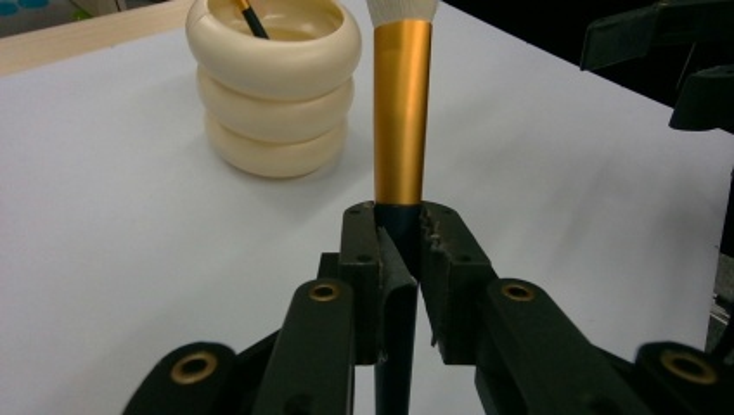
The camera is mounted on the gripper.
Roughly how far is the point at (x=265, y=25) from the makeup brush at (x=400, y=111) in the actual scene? 216 millimeters.
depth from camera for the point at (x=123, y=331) 188 millimeters.
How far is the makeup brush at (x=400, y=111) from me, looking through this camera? 86 millimeters.
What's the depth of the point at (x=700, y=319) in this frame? 252 millimeters.
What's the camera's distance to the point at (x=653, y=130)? 393 millimeters.
